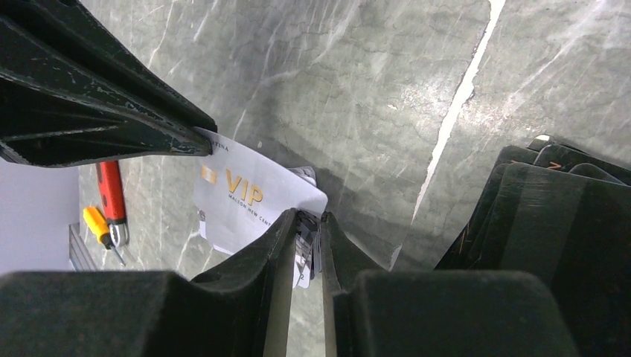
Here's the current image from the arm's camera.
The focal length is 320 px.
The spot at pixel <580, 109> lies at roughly 9.2 centimeters from the camera.
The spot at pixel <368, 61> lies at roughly 13.7 centimeters from the camera.
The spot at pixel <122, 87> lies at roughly 13.8 centimeters from the camera.
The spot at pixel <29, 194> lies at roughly 49.4 centimeters from the camera.
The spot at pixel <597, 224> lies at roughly 7.9 centimeters from the camera.
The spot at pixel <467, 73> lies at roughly 11.1 centimeters from the camera.
